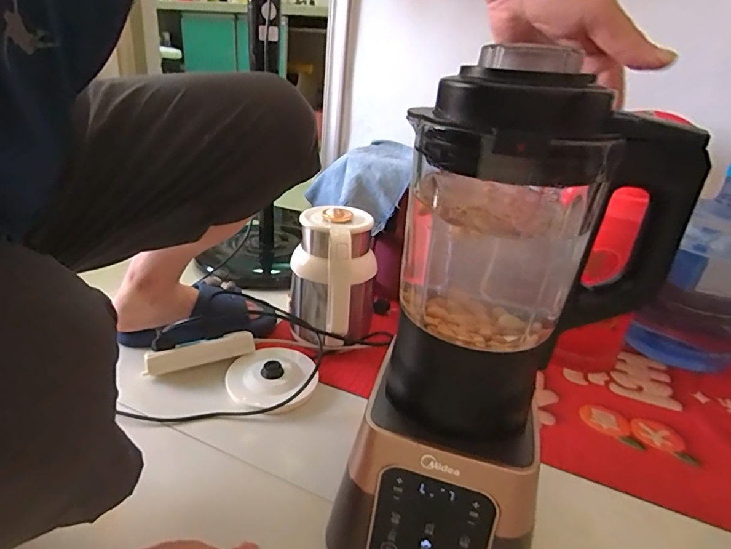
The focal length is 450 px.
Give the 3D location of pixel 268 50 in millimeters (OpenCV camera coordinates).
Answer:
(-202, -459, 906)

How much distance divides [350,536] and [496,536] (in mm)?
140

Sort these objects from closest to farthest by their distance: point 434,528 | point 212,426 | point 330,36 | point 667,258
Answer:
point 667,258 → point 434,528 → point 212,426 → point 330,36

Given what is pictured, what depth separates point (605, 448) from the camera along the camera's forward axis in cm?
65.7

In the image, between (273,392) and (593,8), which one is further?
(273,392)

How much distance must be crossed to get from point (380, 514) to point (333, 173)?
71.3cm

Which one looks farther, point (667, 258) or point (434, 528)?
point (434, 528)

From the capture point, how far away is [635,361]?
2.846 feet

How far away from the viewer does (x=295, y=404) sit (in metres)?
0.681

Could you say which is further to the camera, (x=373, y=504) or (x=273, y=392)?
(x=273, y=392)

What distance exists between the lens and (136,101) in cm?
46.6

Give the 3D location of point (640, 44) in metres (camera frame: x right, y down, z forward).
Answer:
(0.201, -0.170, 0.347)

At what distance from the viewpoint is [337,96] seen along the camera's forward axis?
1167mm

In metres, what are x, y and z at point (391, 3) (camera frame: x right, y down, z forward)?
(0.056, -0.621, 1.034)

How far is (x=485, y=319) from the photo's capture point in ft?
1.408

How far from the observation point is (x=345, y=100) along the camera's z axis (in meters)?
1.173

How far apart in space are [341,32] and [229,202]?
0.731 meters

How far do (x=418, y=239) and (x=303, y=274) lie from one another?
1.351 feet

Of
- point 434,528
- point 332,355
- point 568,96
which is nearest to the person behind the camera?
point 568,96

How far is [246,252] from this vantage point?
1120mm

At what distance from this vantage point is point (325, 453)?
60.7cm

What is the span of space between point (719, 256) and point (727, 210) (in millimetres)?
79

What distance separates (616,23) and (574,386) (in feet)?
1.969
